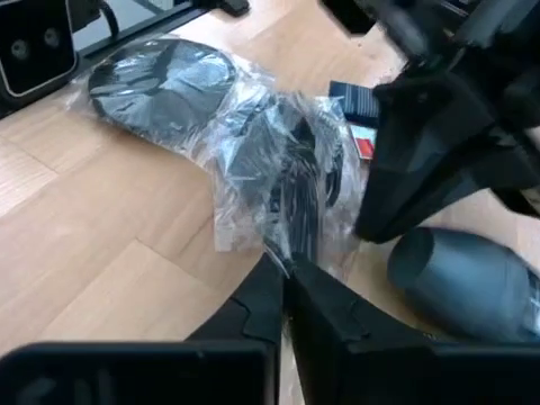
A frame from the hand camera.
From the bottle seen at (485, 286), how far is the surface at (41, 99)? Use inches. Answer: 9.1
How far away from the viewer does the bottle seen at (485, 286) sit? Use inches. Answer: 6.3
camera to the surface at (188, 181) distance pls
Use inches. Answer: 7.3
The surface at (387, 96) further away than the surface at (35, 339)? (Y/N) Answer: Y
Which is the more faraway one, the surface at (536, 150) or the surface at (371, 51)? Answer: surface at (371, 51)
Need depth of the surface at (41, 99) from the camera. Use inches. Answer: 7.2
